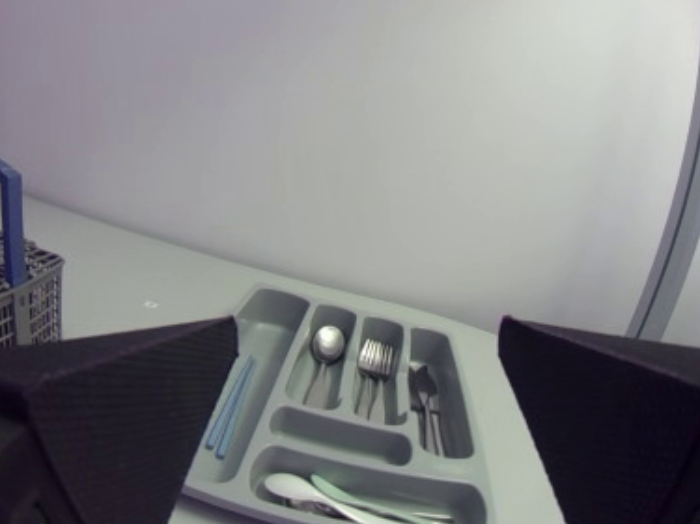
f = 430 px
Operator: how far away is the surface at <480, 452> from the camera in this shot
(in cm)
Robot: It's 35.5 centimetres away.
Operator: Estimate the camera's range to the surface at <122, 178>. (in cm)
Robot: About 78.1 centimetres.
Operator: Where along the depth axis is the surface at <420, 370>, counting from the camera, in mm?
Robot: The surface at <420, 370> sits about 569 millimetres away.
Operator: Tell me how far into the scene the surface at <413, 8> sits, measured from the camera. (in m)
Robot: Its depth is about 0.673 metres.
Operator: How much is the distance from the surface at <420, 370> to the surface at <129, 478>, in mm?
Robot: Somewhere around 540 millimetres.
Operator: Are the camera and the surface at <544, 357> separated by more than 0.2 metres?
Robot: no
